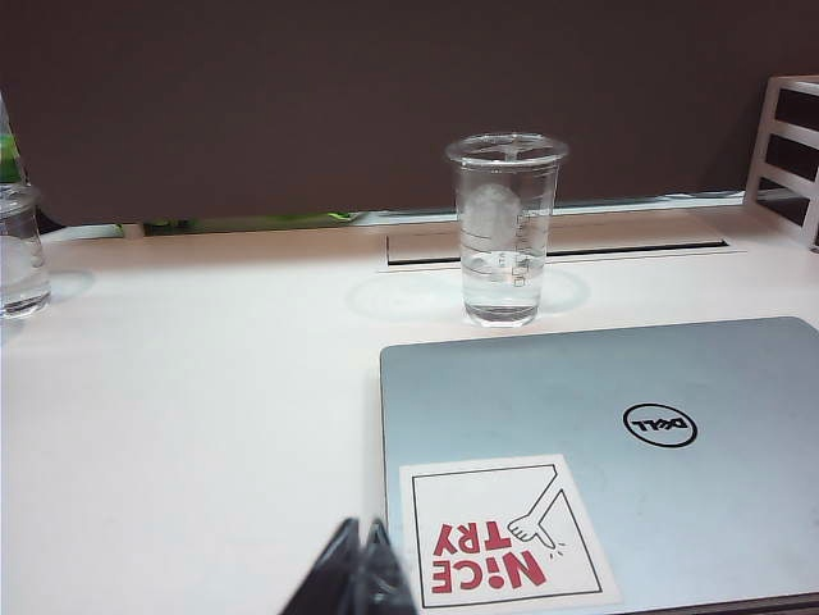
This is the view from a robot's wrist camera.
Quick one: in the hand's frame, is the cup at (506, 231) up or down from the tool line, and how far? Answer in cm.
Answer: It's 8.5 cm down in the gripper's frame.
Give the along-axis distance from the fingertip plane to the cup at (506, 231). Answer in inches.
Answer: Around 14.1 in to go.
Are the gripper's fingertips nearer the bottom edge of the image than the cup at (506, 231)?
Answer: Yes.
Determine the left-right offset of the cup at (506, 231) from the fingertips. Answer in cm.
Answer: Close to 7.2 cm to the right.
